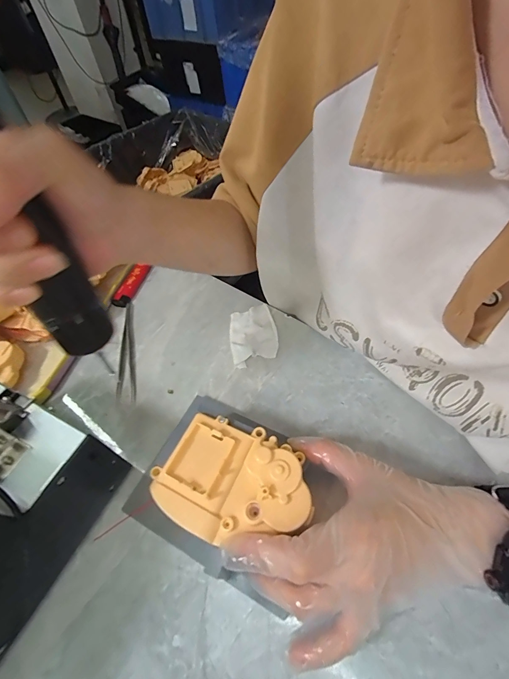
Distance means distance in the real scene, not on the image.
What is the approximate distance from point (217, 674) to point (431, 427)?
23.1 centimetres

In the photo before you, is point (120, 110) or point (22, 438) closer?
point (22, 438)

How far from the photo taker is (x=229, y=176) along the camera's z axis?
0.290 m

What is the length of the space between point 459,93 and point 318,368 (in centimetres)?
23.0

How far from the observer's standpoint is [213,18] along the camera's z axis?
1.256m

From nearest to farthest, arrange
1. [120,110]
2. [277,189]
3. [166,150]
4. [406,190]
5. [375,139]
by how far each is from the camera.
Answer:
[375,139], [406,190], [277,189], [166,150], [120,110]

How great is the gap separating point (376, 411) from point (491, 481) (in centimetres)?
9.3

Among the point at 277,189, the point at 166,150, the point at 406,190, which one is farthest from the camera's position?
the point at 166,150

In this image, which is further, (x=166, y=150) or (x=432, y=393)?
(x=166, y=150)

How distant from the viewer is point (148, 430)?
297mm

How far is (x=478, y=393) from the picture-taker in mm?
235

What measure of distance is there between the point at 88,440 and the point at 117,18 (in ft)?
9.010

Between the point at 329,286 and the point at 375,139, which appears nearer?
the point at 375,139

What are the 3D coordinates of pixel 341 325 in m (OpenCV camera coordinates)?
(0.076, -0.012, 0.284)

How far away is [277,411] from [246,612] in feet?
0.470

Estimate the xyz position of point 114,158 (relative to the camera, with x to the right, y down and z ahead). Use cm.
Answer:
(-38.0, -49.1, 87.4)

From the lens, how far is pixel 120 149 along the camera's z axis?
876 mm

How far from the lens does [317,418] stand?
0.293m

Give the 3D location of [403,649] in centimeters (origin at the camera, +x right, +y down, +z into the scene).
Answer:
(9.2, 19.1, 20.2)

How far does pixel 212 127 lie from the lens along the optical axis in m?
0.892

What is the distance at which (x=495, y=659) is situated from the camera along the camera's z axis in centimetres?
19.7

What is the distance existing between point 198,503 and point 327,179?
0.228m

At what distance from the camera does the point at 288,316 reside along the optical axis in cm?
36.4
